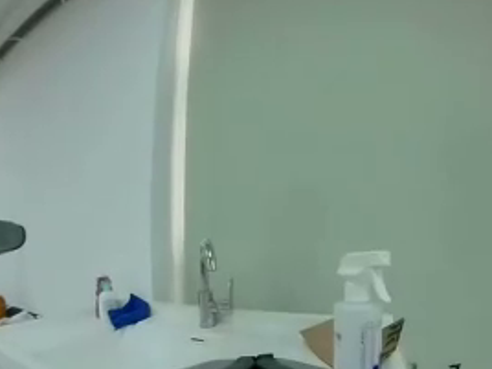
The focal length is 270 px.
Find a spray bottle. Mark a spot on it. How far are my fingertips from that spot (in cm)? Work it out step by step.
Where the fingertips would meet: at (241, 349), depth ≈ 10.7 cm
Spray bottle: at (358, 314), depth ≈ 31.0 cm
Ahead = object depth − fingertip depth = 31.0 − 10.7 = 20.3 cm
Right of the fingertips ≈ 12.8 cm
Down from the fingertips ≈ 6.1 cm
Total distance = √(ahead² + right² + down²) = √(20.3² + 12.8² + 6.1²) = 24.8 cm
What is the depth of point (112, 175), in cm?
104.5
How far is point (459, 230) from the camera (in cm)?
80.0
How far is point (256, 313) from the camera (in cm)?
79.8
